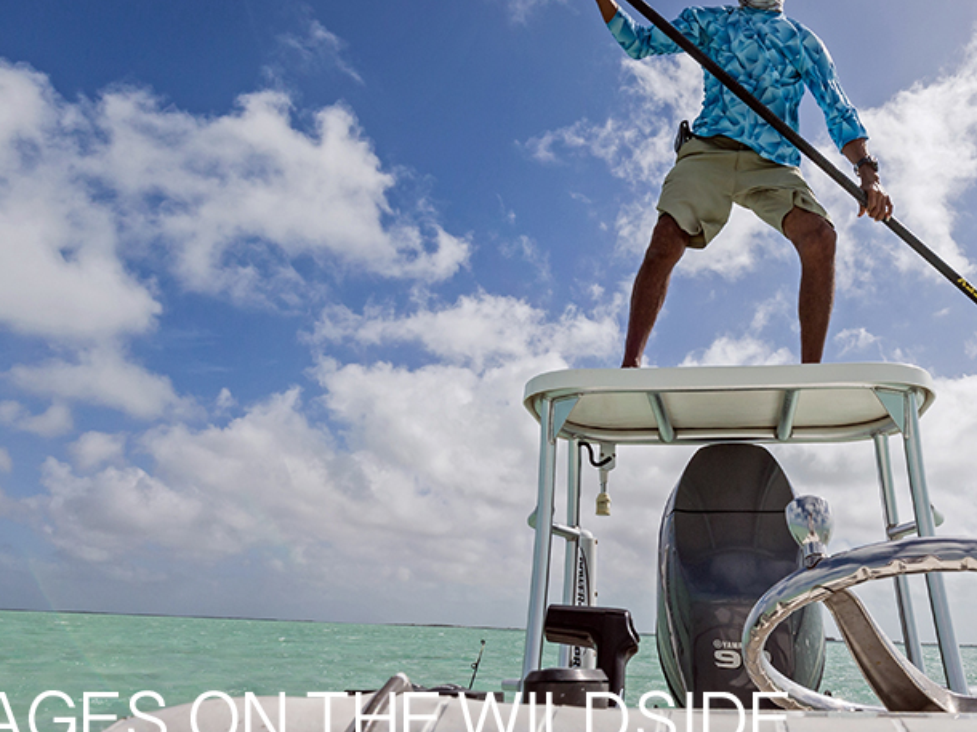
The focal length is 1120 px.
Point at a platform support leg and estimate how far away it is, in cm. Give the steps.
Location: (931, 529)
Opposite edges: (905, 396), (960, 691)
Size in pixels = sqrt((960 - 905)**2 + (691 - 396)**2) = 300 px
True size ~ 67.2 cm
Distance from the camera = focal length * true size / size in pixels = 1120 * 67.2 / 300 = 250.9 cm
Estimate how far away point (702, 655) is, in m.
2.871
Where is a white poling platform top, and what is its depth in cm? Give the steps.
Location: (731, 401)
Opposite edges: (526, 406), (932, 398)
Size in pixels = sqrt((932 - 526)**2 + (406 - 398)**2) = 406 px
True size ~ 108.9 cm
Distance from the camera = focal length * true size / size in pixels = 1120 * 108.9 / 406 = 300.4 cm
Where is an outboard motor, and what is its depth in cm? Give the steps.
Location: (729, 572)
Opposite edges: (727, 444), (742, 702)
Size in pixels = sqrt((742 - 727)**2 + (702 - 444)**2) = 258 px
True size ~ 69.2 cm
Distance from the camera = focal length * true size / size in pixels = 1120 * 69.2 / 258 = 300.4 cm
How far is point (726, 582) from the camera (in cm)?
295.6
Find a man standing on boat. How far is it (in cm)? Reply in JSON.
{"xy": [743, 136], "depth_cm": 319.3}
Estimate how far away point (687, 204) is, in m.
3.183
